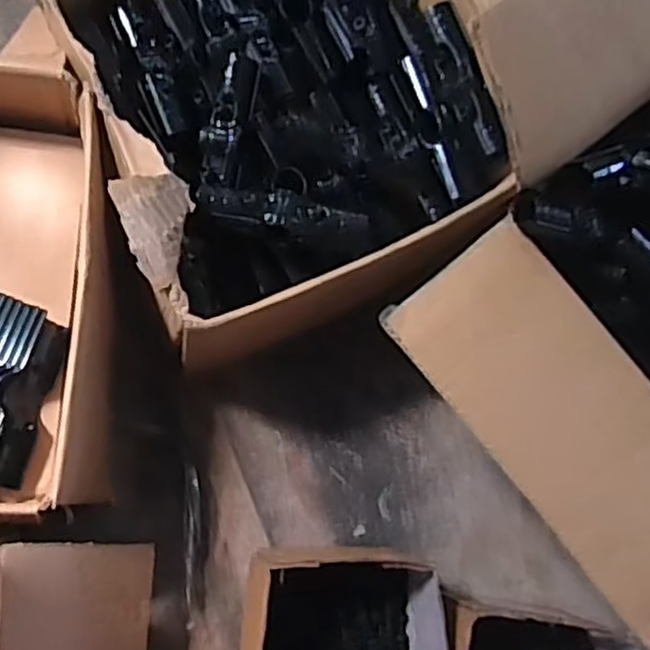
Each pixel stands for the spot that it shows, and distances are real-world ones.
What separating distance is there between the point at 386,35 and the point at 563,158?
0.183 meters

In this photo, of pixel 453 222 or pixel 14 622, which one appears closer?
pixel 14 622

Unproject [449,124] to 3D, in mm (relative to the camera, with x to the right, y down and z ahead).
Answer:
(94, -157, 632)

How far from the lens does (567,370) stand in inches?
21.85

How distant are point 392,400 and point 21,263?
1.124 ft

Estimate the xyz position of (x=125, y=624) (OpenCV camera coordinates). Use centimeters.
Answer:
(-15.1, 22.7, 50.9)

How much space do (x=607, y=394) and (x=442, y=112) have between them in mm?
257

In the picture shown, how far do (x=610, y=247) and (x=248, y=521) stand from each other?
0.356 metres

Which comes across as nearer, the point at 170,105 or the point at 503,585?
the point at 170,105

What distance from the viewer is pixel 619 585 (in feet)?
1.758

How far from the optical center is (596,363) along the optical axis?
1.855 feet

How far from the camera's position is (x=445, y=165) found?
63.3 cm

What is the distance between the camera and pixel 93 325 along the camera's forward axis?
0.514 meters

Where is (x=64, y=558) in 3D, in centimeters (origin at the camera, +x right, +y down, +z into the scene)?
(-18.2, 16.3, 46.9)

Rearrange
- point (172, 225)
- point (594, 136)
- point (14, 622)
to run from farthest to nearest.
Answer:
point (594, 136) → point (172, 225) → point (14, 622)

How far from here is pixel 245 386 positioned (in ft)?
2.131

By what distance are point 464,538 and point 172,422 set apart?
0.283 metres

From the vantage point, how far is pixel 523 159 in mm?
571

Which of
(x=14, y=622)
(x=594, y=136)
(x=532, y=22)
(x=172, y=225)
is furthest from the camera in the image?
(x=594, y=136)

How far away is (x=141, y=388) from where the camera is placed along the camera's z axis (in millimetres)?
609

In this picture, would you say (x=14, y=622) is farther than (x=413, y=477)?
No

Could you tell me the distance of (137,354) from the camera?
61.0 cm

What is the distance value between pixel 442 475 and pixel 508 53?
1.130 ft
